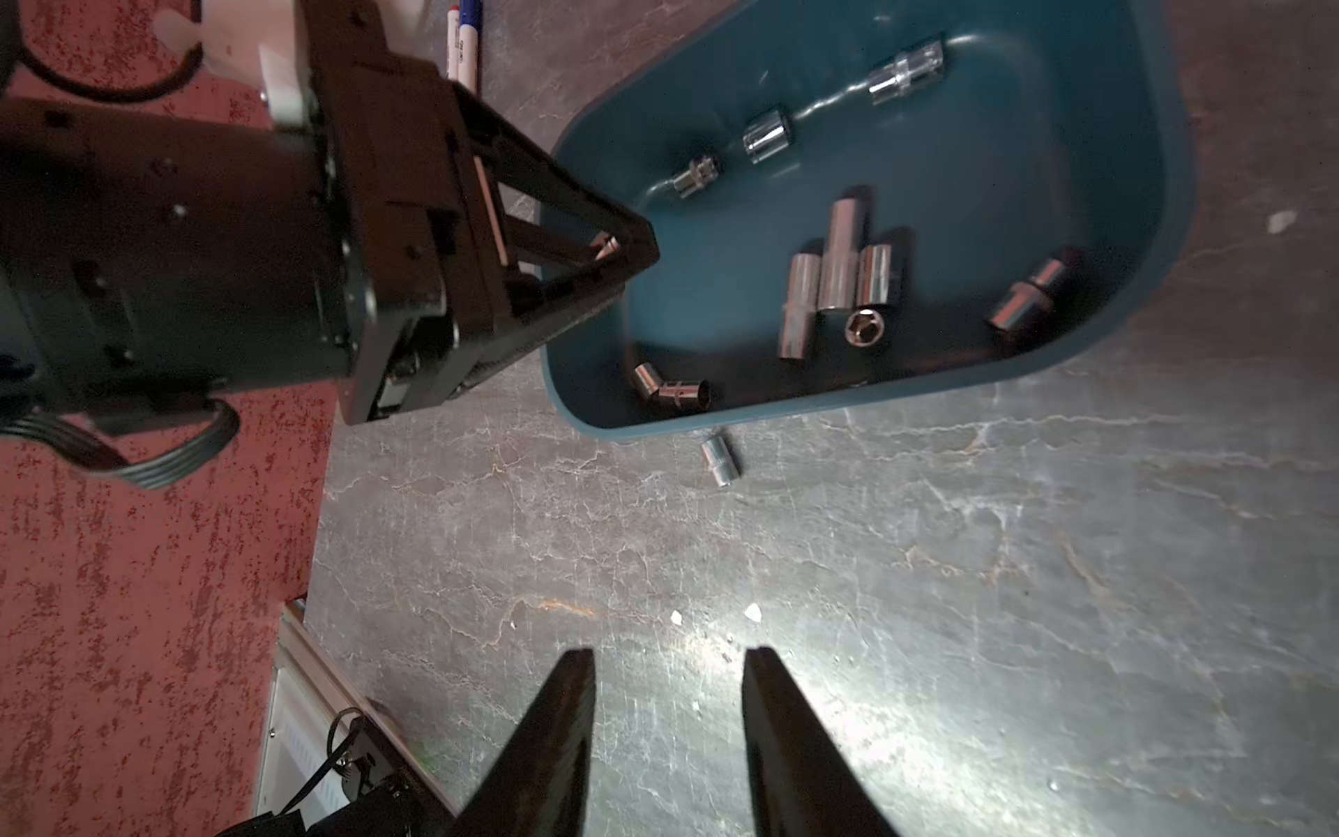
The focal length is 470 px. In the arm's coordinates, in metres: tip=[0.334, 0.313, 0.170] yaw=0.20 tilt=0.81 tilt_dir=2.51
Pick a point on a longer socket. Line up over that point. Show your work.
Longer socket: pixel (848, 210)
Going straight down, the gripper lands at: (852, 556)
Error right in the image ≈ 0.008 m
Error up in the image ≈ 0.148 m
Image right, in the arm's axes = (cos(yaw), sin(yaw)) = (cos(0.20), sin(0.20)) = (0.980, 0.199)
Image up, in the arm's axes = (-sin(yaw), cos(yaw)) = (-0.199, 0.980)
Move = error right · image right + error up · image up = 0.008 · (0.980, 0.199) + 0.148 · (-0.199, 0.980) = (-0.022, 0.147) m
Target = tip + move = (0.334, 0.313) + (-0.022, 0.147) = (0.312, 0.460) m
Distance to move = √((-0.022)² + 0.147²) = 0.149 m
Lined up to begin with (within 0.02 m)? 0.149 ≥ 0.02, so no
